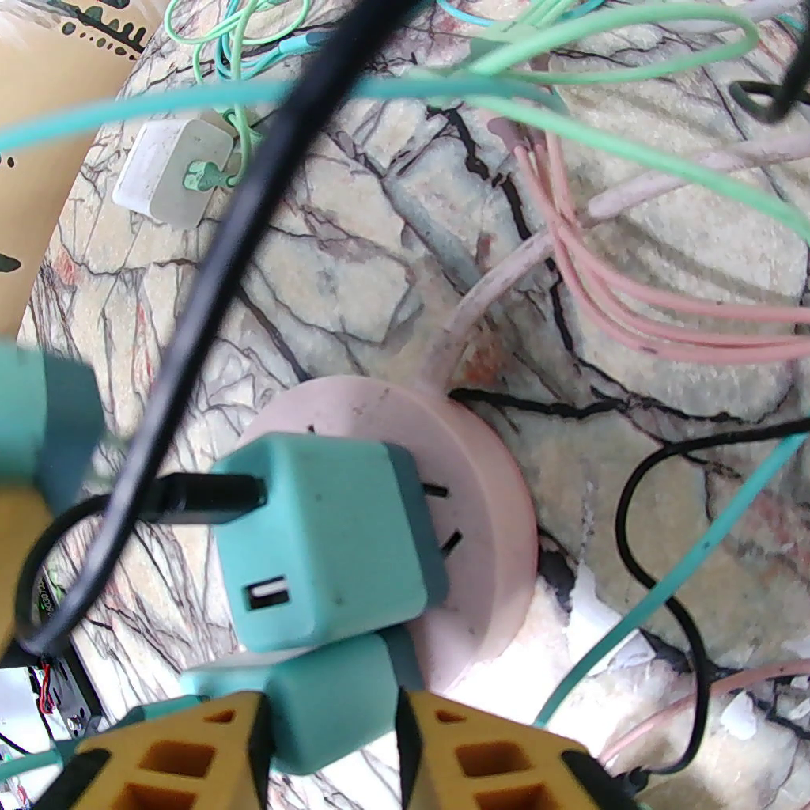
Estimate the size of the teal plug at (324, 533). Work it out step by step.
Real span ~ 3.9 cm
Edge pixels: (301, 435), (349, 636)
Span in pixels = sqrt((349 - 301)**2 + (636 - 435)**2) = 207 px
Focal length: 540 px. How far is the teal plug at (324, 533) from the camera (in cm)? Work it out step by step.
Depth = focal length * real span / span in pixels = 540 * 3.9 / 207 = 10.2 cm
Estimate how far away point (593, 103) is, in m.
0.129
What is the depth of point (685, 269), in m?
0.112
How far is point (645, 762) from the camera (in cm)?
10.1
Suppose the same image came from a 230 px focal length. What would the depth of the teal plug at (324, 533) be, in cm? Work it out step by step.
Depth = focal length * real span / span in pixels = 230 * 3.9 / 207 = 4.3 cm
